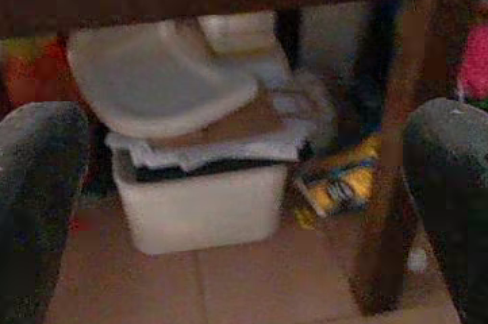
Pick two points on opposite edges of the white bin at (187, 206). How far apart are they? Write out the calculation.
Actual span ≈ 29.0 cm
Opposite edges: (124, 202), (279, 214)
Span in the image = √((279 - 124)² + (214 - 202)²) = 155 px
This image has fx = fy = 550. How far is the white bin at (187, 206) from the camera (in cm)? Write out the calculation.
Depth = focal length × actual span / span in the image = 550 × 29.0 / 155 = 102.9 cm
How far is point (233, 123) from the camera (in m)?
1.009
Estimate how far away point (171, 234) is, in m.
1.025
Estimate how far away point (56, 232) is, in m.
0.084
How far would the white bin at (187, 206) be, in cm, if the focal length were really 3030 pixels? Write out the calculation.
Depth = focal length × actual span / span in the image = 3030 × 29.0 / 155 = 566.9 cm
